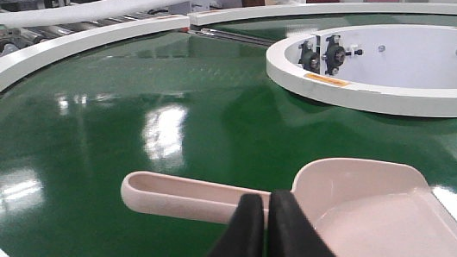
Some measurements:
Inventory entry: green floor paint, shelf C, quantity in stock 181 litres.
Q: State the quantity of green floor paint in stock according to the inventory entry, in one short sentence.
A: There are 181 litres of green floor paint in stock.
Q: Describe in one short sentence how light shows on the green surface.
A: Bright white reflections show on the glossy green surface.
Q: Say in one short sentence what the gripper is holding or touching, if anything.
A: The dark gripper overlaps a pale pink object in view, but I can't tell for sure whether it is touching or holding it.
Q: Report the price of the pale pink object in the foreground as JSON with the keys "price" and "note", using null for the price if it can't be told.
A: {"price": null, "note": "The price can't be told from the photo."}
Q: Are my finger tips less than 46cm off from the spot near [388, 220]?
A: Yep.
